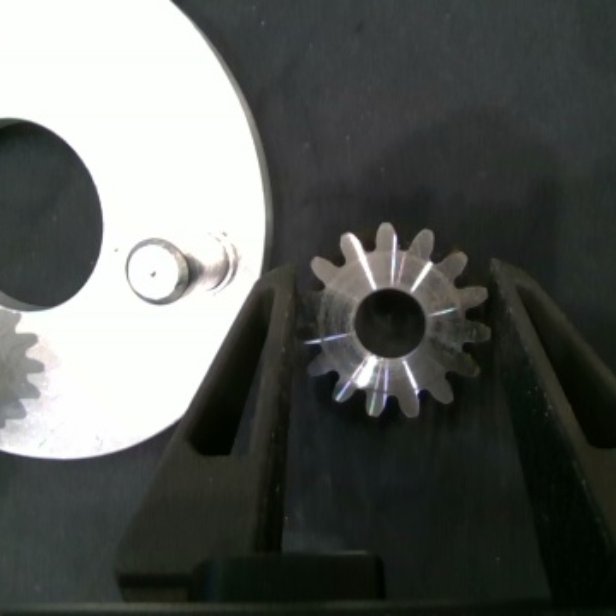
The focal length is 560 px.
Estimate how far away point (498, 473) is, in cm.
14.3
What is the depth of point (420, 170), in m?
0.133
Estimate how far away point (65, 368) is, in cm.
15.3
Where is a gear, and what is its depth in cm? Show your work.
Position in the image: (394, 298)
Edges: (316, 317), (480, 324)
Apparent span = √((480 - 316)² + (324 - 317)²) = 164 px
Physical span ≈ 3.5 cm
Distance from the camera = focal length × physical span / apparent span = 560 × 3.5 / 164 = 12.0 cm
